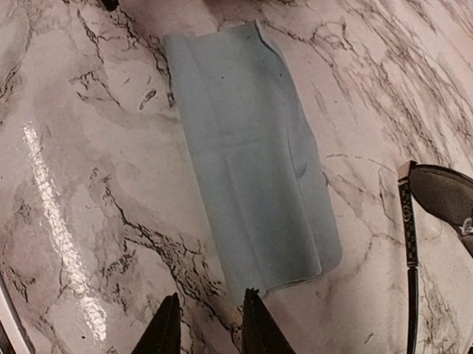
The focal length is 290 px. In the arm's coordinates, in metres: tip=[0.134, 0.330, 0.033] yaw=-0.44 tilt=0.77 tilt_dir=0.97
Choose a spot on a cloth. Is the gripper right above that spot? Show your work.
Cloth: pixel (251, 141)
Spot straight below the gripper: (202, 297)
Error right in the picture ≈ 0.024 m
Error up in the picture ≈ 0.073 m
Picture right, in the arm's axes = (cos(yaw), sin(yaw)) = (cos(-0.44), sin(-0.44)) = (0.905, -0.426)
Picture up, in the arm's axes = (-sin(yaw), cos(yaw)) = (0.426, 0.905)
Move = error right × picture right + error up × picture up = 0.024 × (0.905, -0.426) + 0.073 × (0.426, 0.905) = (0.053, 0.056) m
Goal = tip + move = (0.134, 0.330) + (0.053, 0.056) = (0.187, 0.386) m
Distance to move = √(0.053² + 0.056²) = 0.077 m
Lined up (within 0.02 m)? 0.077 ≥ 0.02, so no
